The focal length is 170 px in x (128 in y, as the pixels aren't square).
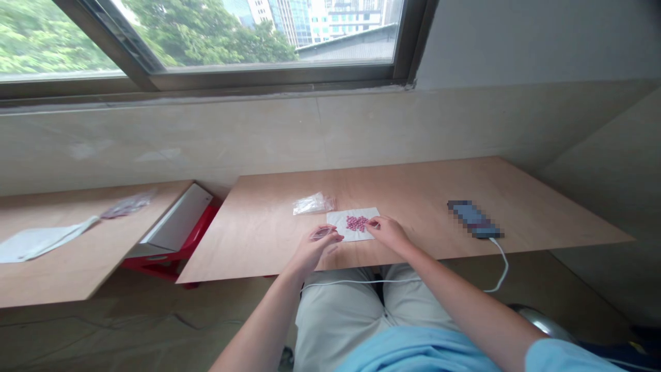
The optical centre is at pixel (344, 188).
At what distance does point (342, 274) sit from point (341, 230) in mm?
152

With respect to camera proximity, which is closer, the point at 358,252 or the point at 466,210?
the point at 358,252

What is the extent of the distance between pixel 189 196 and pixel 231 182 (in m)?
0.16

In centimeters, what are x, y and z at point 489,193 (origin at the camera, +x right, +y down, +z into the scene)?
(52.3, 2.3, 60.7)

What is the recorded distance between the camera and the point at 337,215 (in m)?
0.55

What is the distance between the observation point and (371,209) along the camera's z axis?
0.57 metres

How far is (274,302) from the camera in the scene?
0.960 feet

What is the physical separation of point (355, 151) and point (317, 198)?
0.31 metres

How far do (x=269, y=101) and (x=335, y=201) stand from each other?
1.542 feet

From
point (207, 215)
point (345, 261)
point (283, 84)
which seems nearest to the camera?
point (345, 261)

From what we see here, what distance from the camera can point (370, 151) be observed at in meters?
0.71

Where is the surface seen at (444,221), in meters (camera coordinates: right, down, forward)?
(0.309, 0.134, 0.519)

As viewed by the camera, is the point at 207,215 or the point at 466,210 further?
the point at 207,215

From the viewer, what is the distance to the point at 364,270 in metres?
0.52

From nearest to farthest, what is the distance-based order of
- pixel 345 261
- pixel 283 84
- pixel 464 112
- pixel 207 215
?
pixel 345 261, pixel 283 84, pixel 464 112, pixel 207 215

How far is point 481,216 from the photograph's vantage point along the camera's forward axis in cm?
50.5

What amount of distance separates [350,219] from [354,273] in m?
0.20

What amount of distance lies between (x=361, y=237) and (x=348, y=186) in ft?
0.89

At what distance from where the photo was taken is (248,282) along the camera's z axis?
0.84 m

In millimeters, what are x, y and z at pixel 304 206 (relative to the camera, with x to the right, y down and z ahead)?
(-135, 82, 573)

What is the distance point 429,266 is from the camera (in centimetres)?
33.9

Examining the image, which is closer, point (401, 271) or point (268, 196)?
point (401, 271)

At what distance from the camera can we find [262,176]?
2.436 ft
